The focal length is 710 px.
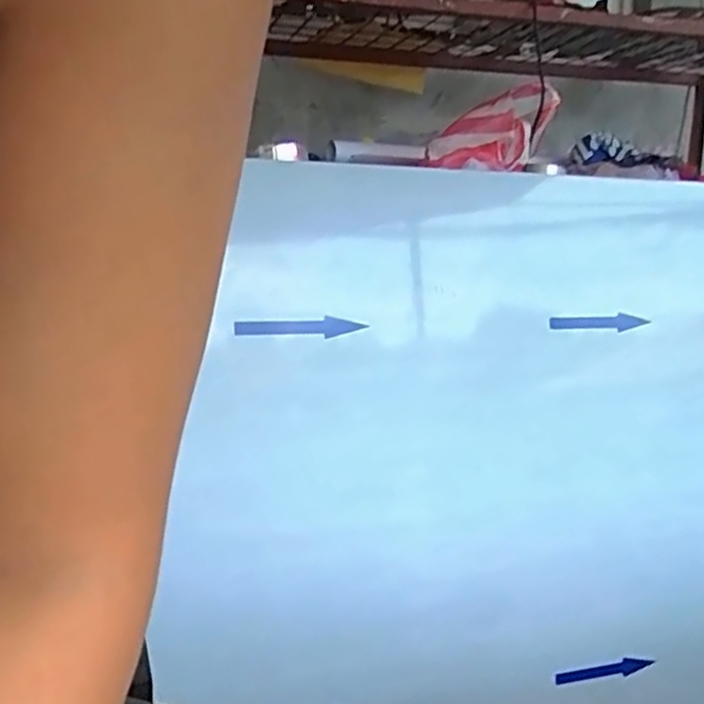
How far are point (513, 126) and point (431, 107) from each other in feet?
1.650

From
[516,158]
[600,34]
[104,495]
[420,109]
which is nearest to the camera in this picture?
[104,495]

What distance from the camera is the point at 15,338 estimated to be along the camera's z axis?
7.84 inches

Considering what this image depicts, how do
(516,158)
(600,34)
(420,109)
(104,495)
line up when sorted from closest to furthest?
(104,495) → (516,158) → (600,34) → (420,109)

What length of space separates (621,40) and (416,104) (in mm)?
480

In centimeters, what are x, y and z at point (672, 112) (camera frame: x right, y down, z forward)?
(81.7, -61.2, 182.0)

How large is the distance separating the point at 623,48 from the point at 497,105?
1.290 feet

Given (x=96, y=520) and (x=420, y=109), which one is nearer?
(x=96, y=520)

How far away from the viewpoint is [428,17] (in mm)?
1313

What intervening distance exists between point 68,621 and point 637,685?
190.8 centimetres

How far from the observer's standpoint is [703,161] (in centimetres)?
171.0

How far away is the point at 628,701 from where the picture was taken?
5.870 ft

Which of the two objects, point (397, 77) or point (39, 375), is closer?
point (39, 375)

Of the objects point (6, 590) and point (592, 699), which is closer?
point (6, 590)

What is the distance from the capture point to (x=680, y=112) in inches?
70.16

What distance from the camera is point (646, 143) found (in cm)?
190.6

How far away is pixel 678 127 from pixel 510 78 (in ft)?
1.822

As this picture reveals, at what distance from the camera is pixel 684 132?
70.40 inches

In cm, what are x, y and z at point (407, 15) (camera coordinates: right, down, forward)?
(10.2, -61.8, 130.8)

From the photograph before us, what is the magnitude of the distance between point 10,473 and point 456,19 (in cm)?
132.3

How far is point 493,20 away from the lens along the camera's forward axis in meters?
1.339

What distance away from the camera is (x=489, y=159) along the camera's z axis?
1.204 m

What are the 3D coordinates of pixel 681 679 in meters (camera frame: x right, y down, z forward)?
(0.797, 0.793, 1.724)
